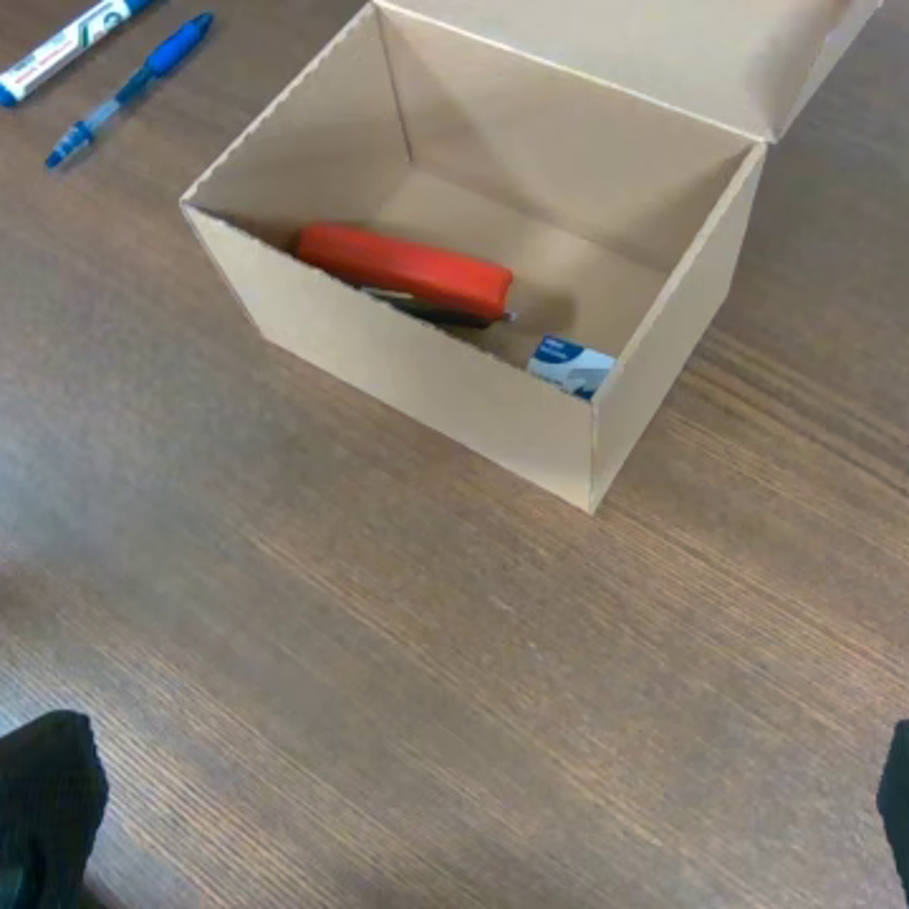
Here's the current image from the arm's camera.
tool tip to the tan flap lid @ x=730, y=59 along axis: 0.306 m
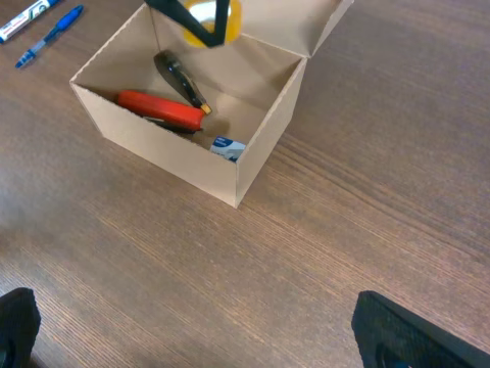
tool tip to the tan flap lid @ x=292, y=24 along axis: 0.307 m
